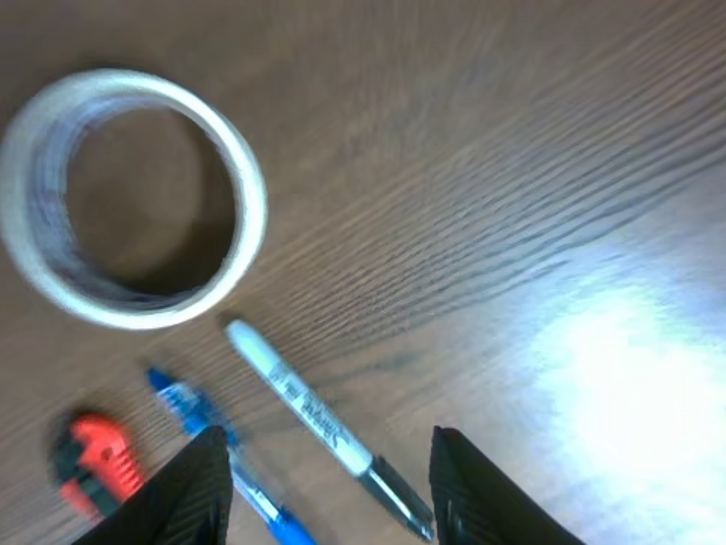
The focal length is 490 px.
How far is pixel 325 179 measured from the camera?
7.78 inches

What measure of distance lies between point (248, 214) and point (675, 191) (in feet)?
0.575

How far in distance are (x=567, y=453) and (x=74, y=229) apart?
0.240 m

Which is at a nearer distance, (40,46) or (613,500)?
(40,46)

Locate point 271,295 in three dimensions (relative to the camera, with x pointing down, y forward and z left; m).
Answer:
(0.010, 0.206, 0.039)

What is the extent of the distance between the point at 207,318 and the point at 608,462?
19.7 cm

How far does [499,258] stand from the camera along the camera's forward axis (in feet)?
0.692

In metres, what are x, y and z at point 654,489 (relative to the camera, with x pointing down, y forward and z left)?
(0.104, 0.243, -0.139)

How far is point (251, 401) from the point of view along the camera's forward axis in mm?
216

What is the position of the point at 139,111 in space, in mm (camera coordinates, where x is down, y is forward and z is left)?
(-63, 185, 87)

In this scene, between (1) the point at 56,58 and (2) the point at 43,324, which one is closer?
(1) the point at 56,58

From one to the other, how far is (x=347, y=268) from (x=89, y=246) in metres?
0.107

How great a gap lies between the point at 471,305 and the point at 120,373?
15.6 centimetres

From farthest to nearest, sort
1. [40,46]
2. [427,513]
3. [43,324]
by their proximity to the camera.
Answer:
[427,513] > [43,324] > [40,46]

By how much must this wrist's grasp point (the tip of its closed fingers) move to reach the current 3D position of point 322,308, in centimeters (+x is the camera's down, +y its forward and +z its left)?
(-1.9, 11.4, 1.1)

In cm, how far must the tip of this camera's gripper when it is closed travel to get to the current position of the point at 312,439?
13.5

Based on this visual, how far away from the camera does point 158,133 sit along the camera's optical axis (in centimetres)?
18.8

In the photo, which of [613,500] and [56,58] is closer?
[56,58]

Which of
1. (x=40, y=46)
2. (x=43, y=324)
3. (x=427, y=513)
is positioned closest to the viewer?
(x=40, y=46)

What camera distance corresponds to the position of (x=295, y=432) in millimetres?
221

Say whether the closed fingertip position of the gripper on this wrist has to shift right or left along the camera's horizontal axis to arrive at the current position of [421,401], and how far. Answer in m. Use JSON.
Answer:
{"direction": "right", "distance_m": 0.032}

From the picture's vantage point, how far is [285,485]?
0.226 m

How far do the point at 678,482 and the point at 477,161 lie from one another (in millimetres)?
184

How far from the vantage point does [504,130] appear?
7.86 inches

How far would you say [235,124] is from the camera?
0.623 ft

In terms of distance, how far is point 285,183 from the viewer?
7.74 inches

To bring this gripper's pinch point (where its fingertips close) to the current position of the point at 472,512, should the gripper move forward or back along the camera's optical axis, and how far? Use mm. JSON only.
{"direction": "back", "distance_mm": 24}
